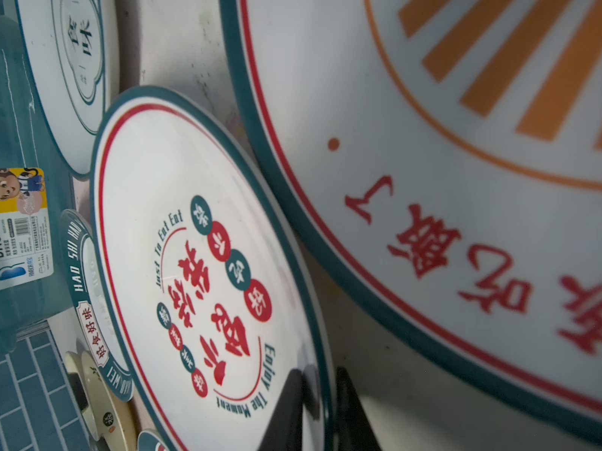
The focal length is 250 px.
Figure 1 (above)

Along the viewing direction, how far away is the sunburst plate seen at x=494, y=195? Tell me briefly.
Looks like 0.052 metres.
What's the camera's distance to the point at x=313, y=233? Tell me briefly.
The depth is 0.077 metres.
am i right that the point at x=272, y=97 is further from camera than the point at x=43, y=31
no
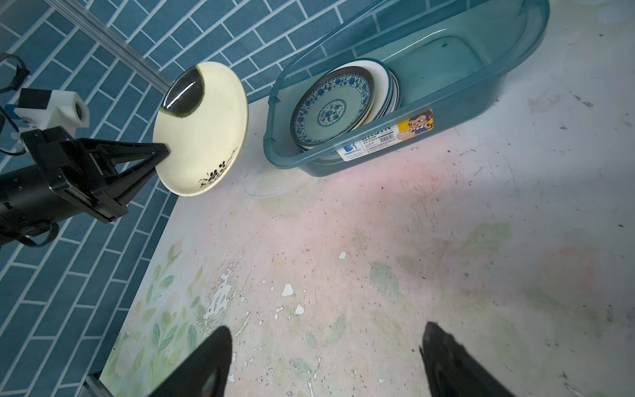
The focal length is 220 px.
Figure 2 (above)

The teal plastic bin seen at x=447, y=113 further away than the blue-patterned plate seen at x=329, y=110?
no
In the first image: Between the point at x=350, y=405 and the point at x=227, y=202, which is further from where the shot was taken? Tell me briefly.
That's the point at x=227, y=202.
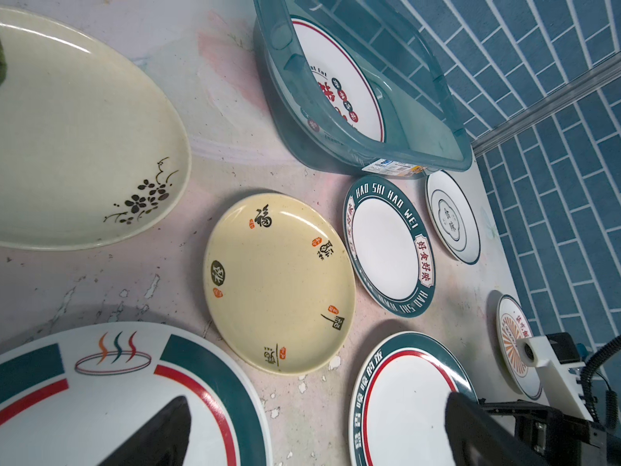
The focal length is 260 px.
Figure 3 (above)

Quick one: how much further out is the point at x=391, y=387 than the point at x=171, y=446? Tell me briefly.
Approximately 0.198 metres.
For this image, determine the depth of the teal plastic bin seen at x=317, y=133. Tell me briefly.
0.248 metres or so.
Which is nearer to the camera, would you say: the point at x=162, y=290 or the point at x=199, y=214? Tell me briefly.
Pretty sure it's the point at x=162, y=290.
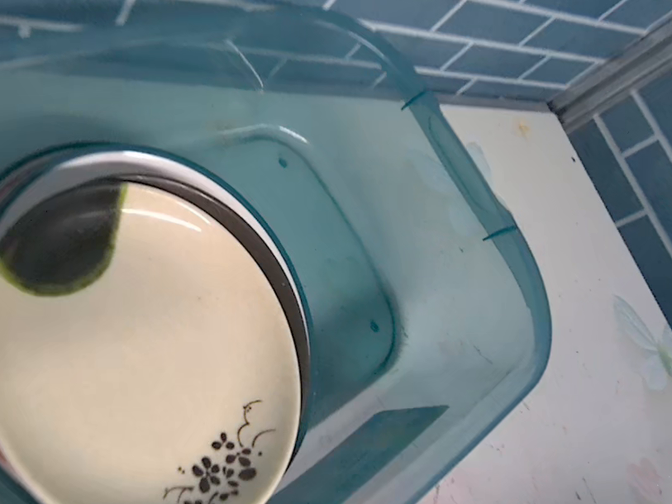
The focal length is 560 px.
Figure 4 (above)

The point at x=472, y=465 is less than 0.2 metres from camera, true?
no
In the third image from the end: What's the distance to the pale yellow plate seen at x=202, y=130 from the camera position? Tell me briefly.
Depth: 0.297 metres.
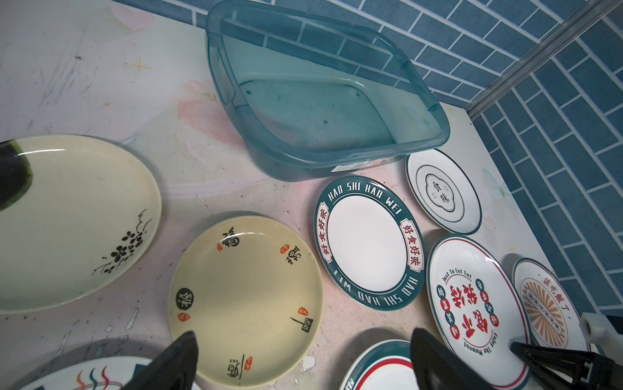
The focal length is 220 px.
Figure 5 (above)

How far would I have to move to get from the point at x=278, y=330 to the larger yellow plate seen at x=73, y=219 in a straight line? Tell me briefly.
It comes to 0.216 metres.
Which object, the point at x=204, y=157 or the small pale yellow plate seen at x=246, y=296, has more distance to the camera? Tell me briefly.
The point at x=204, y=157 is further away.
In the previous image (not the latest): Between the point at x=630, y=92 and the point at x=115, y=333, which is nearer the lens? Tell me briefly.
It looks like the point at x=115, y=333 is nearer.
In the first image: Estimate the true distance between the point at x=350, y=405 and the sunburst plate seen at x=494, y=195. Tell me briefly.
The distance is about 0.064 metres.
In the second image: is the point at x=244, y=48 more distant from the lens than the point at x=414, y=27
yes
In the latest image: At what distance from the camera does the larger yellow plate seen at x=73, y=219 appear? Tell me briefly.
The depth is 0.199 metres.
